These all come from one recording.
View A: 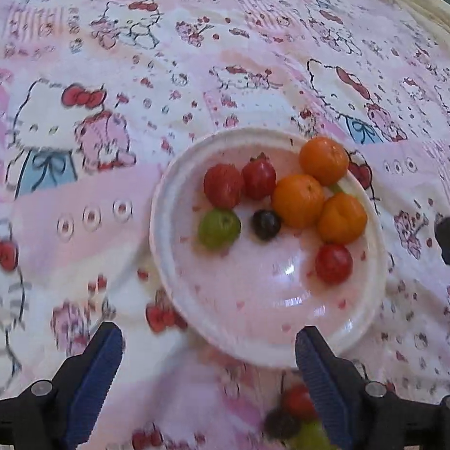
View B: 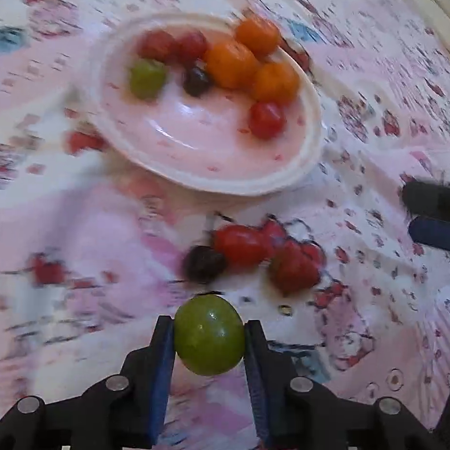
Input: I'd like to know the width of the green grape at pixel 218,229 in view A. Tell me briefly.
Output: 1.2 inches or so.
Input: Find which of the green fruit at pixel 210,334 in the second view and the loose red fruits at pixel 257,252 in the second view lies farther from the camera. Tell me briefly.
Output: The loose red fruits, it's more distant.
